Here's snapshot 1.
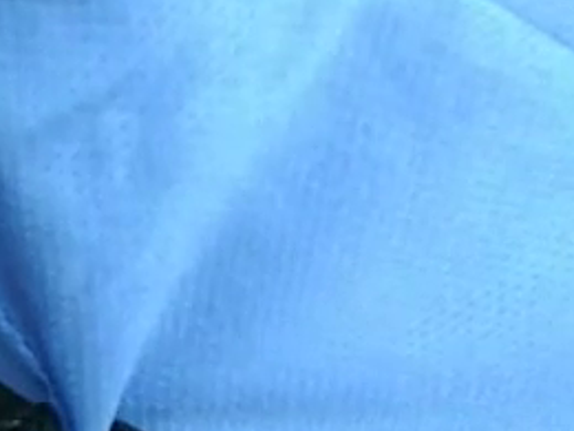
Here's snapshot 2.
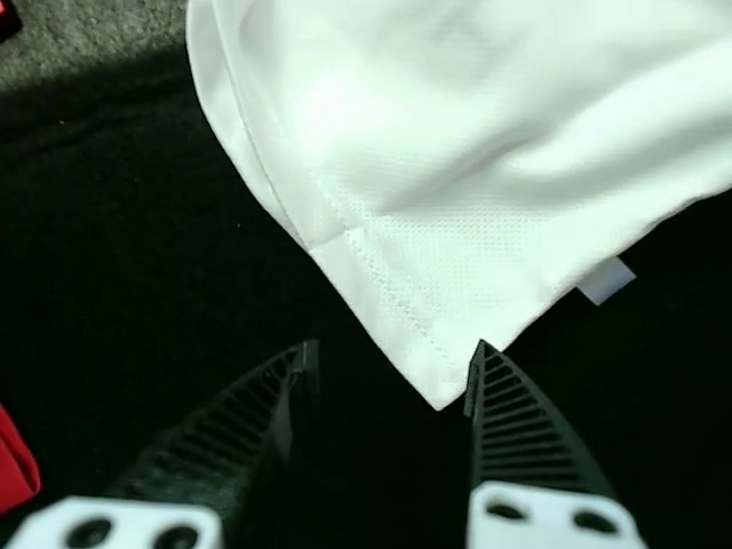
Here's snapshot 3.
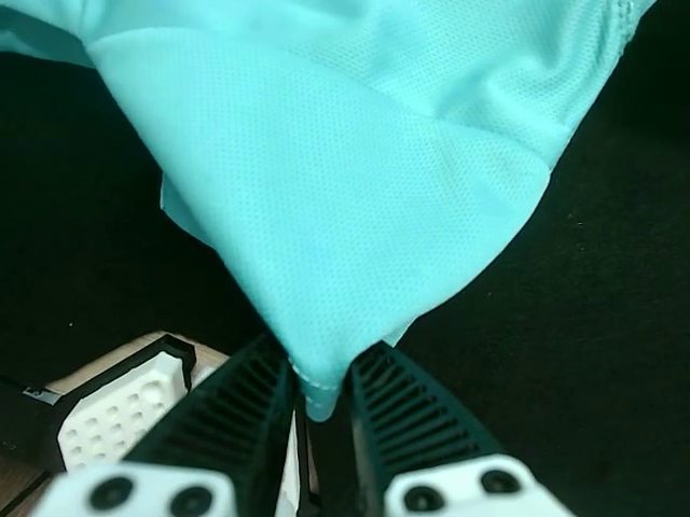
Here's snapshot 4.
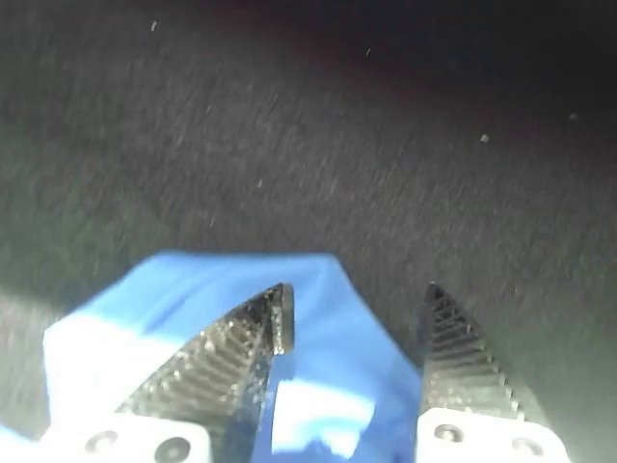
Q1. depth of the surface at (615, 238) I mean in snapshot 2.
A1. 14.9 centimeters

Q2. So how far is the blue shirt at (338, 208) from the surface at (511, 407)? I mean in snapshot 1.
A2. 4.3 centimeters

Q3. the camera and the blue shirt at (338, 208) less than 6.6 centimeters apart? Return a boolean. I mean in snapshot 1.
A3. false

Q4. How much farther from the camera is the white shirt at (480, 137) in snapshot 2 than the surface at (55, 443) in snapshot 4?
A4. 7.6 centimeters

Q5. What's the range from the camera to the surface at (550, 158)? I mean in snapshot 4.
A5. 17.7 centimeters

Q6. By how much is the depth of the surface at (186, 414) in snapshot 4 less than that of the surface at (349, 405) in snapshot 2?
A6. 8.9 centimeters

